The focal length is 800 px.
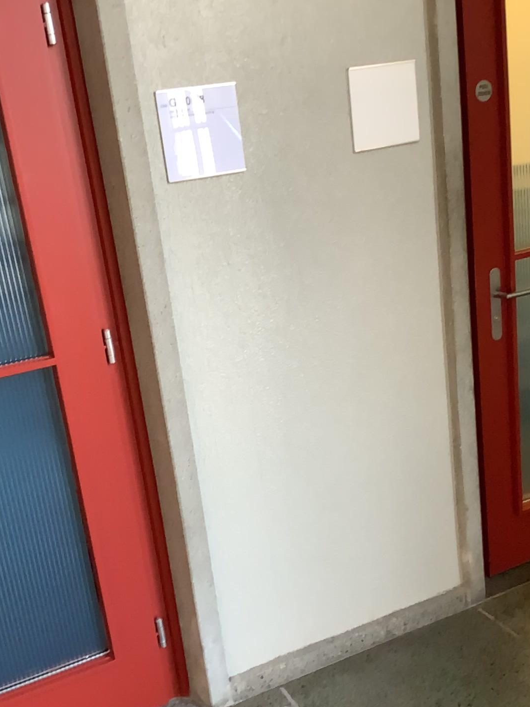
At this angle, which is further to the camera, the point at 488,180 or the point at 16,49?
the point at 488,180

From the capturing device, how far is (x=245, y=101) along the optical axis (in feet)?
6.66

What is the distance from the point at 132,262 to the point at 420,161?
894 mm

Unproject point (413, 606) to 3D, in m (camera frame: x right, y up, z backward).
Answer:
(0.48, -0.82, -2.59)

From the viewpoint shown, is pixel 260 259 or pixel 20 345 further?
pixel 260 259

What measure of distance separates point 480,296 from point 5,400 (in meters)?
1.46

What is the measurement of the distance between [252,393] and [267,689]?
0.90m

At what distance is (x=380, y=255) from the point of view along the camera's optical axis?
7.52 ft

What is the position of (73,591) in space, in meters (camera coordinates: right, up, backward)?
(-0.53, -0.65, -2.15)

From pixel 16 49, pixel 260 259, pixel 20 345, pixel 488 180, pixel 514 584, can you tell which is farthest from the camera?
pixel 514 584

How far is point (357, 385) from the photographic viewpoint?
234 cm

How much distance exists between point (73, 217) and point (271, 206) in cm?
52

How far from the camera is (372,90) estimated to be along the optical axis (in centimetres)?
217

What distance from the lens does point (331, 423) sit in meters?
2.33

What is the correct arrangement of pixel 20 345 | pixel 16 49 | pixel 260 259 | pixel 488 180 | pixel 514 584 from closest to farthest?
pixel 16 49 < pixel 20 345 < pixel 260 259 < pixel 488 180 < pixel 514 584

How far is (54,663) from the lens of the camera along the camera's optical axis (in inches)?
85.4

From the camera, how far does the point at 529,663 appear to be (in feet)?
7.67

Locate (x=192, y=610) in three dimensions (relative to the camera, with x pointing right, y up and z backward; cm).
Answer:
(-20, -73, -225)

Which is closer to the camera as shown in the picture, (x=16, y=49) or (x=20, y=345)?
(x=16, y=49)

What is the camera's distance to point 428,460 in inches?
98.8

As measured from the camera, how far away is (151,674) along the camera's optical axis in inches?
90.7

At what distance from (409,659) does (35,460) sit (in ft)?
4.18

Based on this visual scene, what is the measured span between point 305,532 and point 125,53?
4.61 feet
